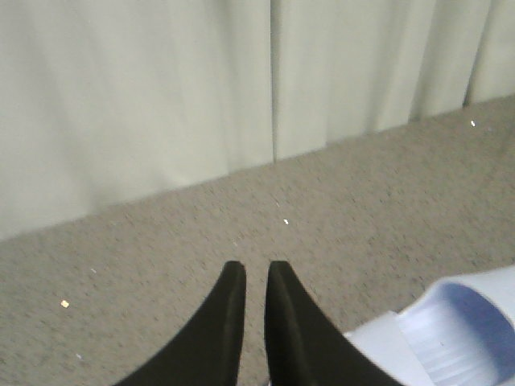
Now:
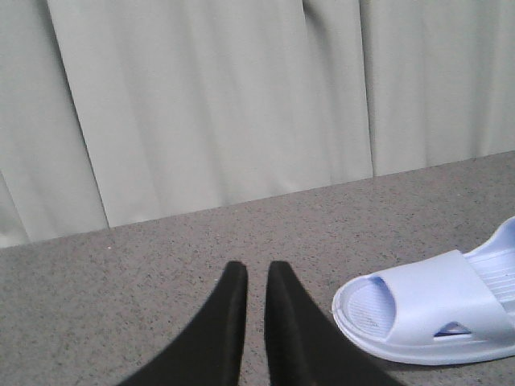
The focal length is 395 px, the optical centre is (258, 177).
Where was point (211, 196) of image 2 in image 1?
[73, 205]
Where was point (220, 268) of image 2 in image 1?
[103, 333]
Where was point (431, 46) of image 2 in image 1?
[350, 14]
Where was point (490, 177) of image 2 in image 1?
[390, 164]
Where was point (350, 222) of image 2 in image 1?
[258, 237]
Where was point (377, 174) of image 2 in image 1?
[279, 158]
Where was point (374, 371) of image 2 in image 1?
on the gripper
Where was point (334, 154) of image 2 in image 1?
[234, 143]
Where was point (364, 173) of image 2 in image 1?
[265, 159]
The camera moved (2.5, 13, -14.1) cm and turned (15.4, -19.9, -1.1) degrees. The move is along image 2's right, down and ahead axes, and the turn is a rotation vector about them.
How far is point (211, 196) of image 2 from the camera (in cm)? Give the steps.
In image 1: (73, 205)
Lens distortion: small
With the camera's turn undone = (73, 205) rotated by (-15.4, 19.9, 1.1) degrees = (216, 307)
Shift in y = 307 - 196 = 111 px
Pixels from centre = 307 - 177 = 130 px
Depth = (focal length * move down - pixels from centre * move ahead) / shift = (395 * 13 - 130 * (-14.1)) / 111 = (5135 - (-1833)) / 111 = 6968 / 111 = 62.8 cm
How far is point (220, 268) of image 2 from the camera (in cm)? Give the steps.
In image 1: (103, 333)
Lens distortion: small
With the camera's turn undone = (103, 333) rotated by (-15.4, 19.9, 1.1) degrees = (232, 453)
Shift in y = 453 - 268 = 185 px
Pixels from centre = 453 - 177 = 276 px
Depth = (focal length * move down - pixels from centre * move ahead) / shift = (395 * 13 - 276 * (-14.1)) / 185 = (5135 - (-3891.6)) / 185 = 9026.6 / 185 = 48.8 cm
